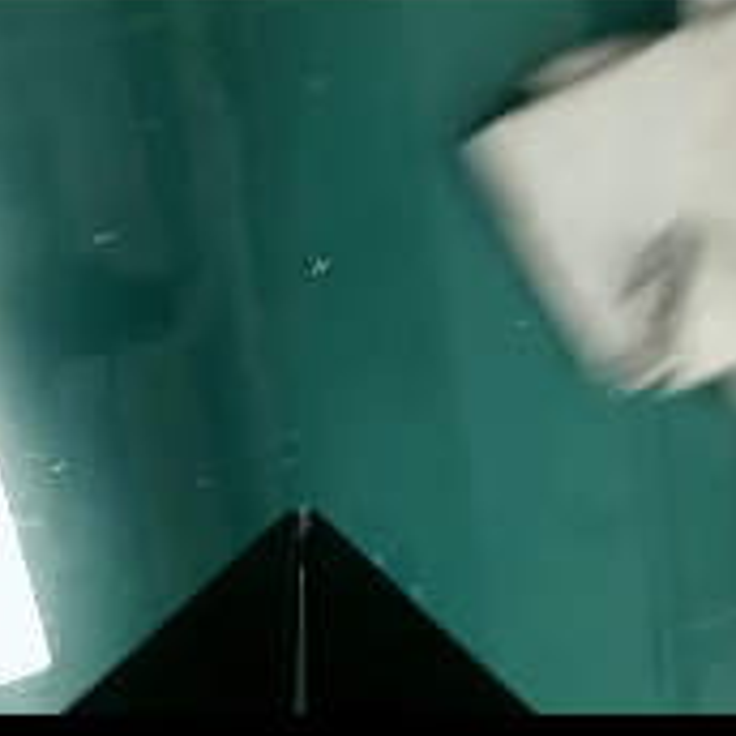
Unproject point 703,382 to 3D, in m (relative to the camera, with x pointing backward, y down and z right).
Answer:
(-0.426, 0.006, 0.136)

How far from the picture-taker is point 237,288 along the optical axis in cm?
36.3

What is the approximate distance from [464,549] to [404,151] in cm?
15.6

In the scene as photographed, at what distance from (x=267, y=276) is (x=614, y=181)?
134 millimetres

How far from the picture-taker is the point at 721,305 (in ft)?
1.340

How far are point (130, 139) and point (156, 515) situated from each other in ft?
0.440

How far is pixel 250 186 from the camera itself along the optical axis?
35.8cm

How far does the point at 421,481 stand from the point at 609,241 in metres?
0.115

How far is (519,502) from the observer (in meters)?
0.411

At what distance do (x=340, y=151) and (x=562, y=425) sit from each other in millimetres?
139

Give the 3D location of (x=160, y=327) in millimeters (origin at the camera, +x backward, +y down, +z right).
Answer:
(-357, -14, -73)

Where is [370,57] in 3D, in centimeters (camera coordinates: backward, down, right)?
(-36.5, -11.0, 0.1)

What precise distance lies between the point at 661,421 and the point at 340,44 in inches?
7.71

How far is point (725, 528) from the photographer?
1.454ft

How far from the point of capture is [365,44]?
364 mm

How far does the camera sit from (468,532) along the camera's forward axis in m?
0.407

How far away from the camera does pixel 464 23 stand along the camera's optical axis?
374 millimetres

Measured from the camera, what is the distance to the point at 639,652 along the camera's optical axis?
1.459 ft
